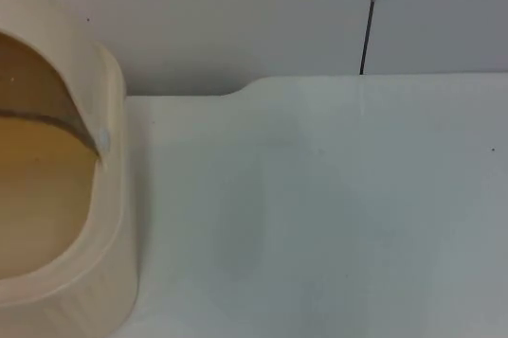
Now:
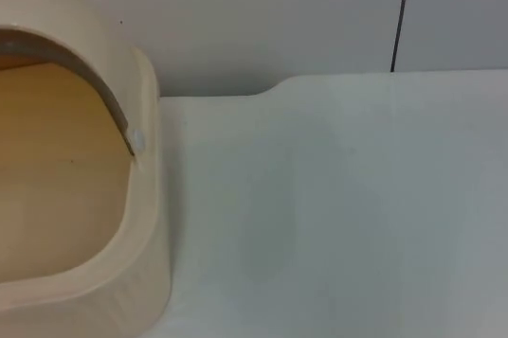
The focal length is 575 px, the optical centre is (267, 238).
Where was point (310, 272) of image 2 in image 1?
[279, 273]
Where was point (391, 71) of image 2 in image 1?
[361, 73]
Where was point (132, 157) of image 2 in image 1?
[96, 157]
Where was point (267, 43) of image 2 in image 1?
[237, 42]
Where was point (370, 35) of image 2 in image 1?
[339, 36]
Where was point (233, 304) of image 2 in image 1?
[202, 306]
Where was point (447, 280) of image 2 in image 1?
[415, 281]
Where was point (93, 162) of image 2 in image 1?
[58, 161]
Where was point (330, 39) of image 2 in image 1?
[300, 40]
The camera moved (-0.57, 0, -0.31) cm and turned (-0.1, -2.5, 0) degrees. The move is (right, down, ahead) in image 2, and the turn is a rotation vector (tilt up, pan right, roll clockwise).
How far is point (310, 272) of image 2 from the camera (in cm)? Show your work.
In image 1: (279, 273)
Lens distortion: small
Corrected for the turn = (279, 273) rotated by (0.1, 2.5, 0) degrees = (304, 272)
Parallax in x = 304 − 310 = -6 px, too small to triangulate
Depth ≈ 54.5 cm
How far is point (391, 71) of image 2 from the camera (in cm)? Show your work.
In image 1: (361, 73)
Lens distortion: small
Corrected for the turn = (361, 73) rotated by (0.1, 2.5, 0) degrees = (387, 71)
Parallax in x = 387 − 391 = -4 px, too small to triangulate
Depth ≈ 67.4 cm
